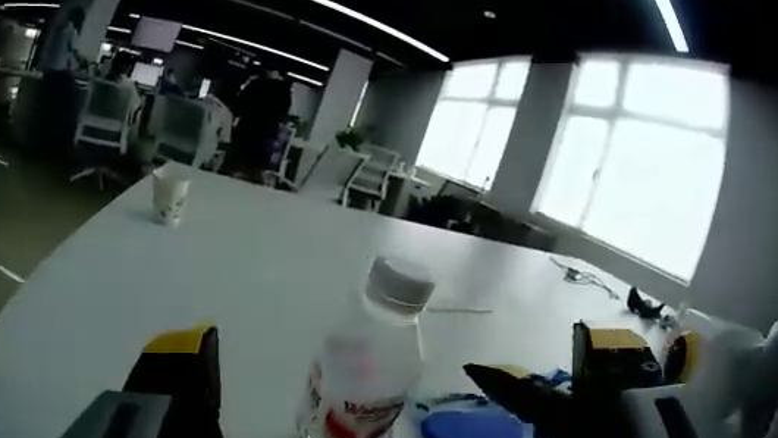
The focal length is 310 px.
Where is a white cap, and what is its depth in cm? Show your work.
Location: (401, 284)
Opposite edges: (371, 273), (429, 296)
Apparent span = sqrt((429 - 371)**2 + (296 - 273)**2) = 62 px
Real span ~ 3.0 cm
Distance from the camera = focal length * real span / apparent span = 310 * 3.0 / 62 = 15.0 cm
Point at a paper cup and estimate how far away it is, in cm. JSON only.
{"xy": [172, 180], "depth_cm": 42.0}
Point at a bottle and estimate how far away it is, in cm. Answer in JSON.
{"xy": [364, 372], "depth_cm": 13.4}
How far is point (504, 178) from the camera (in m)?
3.259
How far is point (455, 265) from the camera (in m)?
0.806
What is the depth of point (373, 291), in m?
0.141
